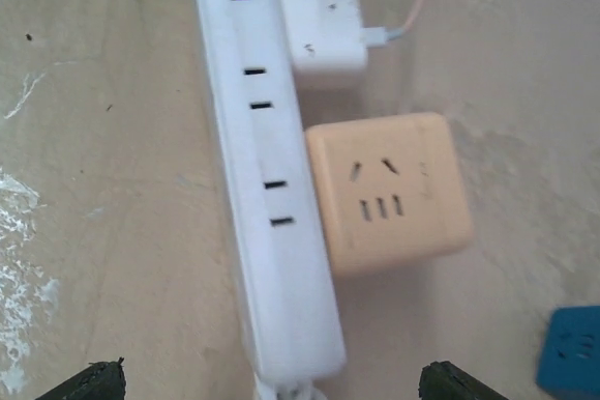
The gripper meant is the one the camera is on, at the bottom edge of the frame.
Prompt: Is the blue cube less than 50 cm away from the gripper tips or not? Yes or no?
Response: Yes

